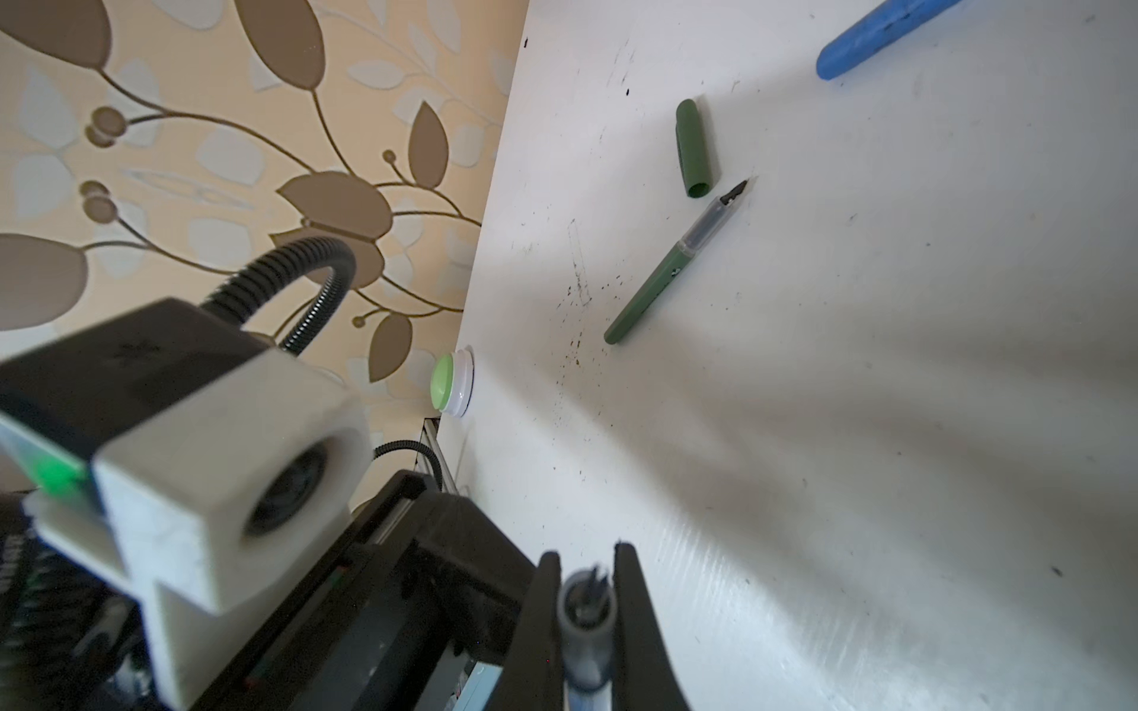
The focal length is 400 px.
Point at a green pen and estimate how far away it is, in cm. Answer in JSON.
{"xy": [721, 208], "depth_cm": 20.3}
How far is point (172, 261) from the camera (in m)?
0.492
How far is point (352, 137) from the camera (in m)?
0.552
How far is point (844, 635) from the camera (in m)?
0.138
